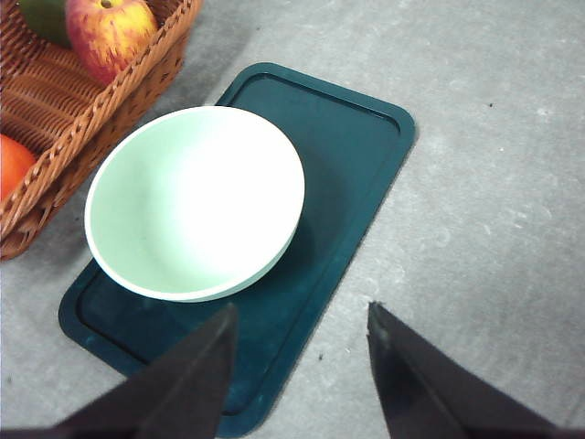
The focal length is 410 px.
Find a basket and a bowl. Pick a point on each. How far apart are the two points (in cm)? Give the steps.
Basket: at (82, 123), depth: about 28.1 cm
Bowl: at (194, 206), depth: about 30.1 cm
Difference across the image: about 8.9 cm
Depth difference = 30.1 - 28.1 = 2.0 cm
Distance = sqrt(difference across the image^2 + depth difference^2) = sqrt(8.9^2 + 2.0^2) = 9.1 cm
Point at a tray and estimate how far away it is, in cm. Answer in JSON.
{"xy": [352, 139], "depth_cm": 32.6}
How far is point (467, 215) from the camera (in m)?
0.293
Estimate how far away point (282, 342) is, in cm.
26.3
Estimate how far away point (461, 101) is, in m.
0.338
